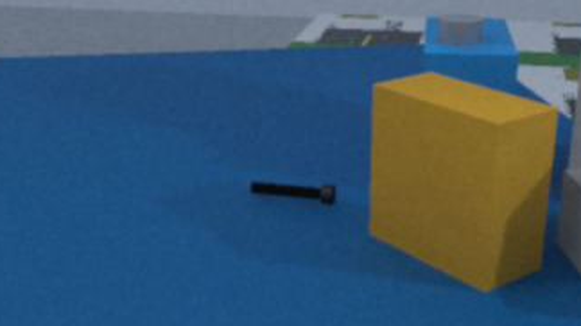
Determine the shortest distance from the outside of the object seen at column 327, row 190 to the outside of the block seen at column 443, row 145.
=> 3 cm
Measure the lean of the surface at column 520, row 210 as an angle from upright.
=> 0 deg
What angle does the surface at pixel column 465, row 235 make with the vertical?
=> 0 deg
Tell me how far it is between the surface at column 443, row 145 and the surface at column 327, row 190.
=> 9 cm
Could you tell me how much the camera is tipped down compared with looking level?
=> 20 deg
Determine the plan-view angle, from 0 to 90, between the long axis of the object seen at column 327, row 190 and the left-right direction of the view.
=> 16 deg
